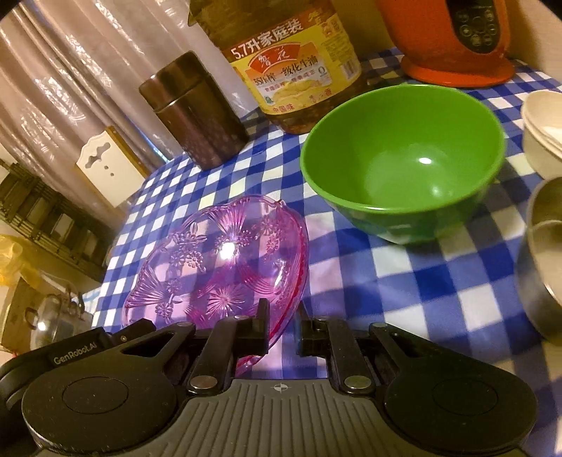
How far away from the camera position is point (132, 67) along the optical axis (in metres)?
1.00

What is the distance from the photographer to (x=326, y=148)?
0.20 metres

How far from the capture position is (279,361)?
18.8 centimetres

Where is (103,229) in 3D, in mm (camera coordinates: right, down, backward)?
(-1496, -117, -1868)

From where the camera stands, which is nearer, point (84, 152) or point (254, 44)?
point (254, 44)

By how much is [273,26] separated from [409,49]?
203 millimetres

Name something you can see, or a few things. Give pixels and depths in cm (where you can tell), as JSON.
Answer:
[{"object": "metal pot", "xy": [540, 260]}, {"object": "green bowl", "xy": [404, 161], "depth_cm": 21.6}]

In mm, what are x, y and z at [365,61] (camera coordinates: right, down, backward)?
(164, -348, -396)

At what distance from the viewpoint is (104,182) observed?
119.0 cm

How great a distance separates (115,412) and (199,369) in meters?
0.03

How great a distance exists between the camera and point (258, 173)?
0.35 m

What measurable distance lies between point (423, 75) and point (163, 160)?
151.3 cm

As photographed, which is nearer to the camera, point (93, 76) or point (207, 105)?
point (207, 105)

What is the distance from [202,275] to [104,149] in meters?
1.27

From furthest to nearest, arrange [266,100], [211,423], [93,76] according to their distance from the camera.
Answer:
[93,76] → [266,100] → [211,423]

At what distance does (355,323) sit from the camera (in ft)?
0.57

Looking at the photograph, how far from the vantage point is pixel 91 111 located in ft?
3.62

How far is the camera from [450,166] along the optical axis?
0.18 m
